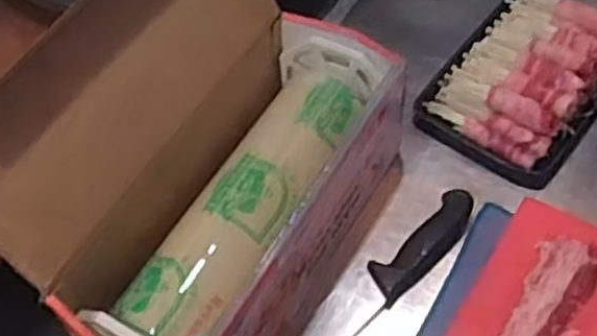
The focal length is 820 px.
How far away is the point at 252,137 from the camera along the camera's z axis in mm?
894

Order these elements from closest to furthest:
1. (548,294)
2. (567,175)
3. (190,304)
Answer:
(190,304)
(548,294)
(567,175)

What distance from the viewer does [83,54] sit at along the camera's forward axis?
73.7 centimetres

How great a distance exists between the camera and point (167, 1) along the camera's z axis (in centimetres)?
76.8

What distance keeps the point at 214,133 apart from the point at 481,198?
290mm

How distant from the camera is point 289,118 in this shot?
2.782 feet

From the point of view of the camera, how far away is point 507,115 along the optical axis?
842 mm

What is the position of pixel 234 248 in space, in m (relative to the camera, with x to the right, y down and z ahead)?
(-0.056, 0.071, 0.723)

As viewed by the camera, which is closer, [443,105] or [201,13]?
[201,13]

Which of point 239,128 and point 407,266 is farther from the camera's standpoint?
point 239,128

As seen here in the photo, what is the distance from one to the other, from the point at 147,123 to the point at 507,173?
374 mm

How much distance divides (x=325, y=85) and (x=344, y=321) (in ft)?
0.76

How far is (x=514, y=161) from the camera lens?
851 mm

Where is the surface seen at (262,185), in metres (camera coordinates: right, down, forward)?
(-0.034, 0.016, 0.750)

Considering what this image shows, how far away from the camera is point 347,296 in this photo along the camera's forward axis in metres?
0.79

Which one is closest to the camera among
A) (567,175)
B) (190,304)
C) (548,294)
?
(190,304)

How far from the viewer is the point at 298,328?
77.4 centimetres

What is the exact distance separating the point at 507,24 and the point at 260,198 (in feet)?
1.20

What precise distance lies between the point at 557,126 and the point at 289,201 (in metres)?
0.29

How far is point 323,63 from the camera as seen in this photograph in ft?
2.66

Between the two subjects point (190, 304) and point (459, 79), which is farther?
point (459, 79)

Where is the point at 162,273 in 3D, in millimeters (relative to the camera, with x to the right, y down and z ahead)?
(-117, 90, 704)

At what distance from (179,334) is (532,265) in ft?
1.10
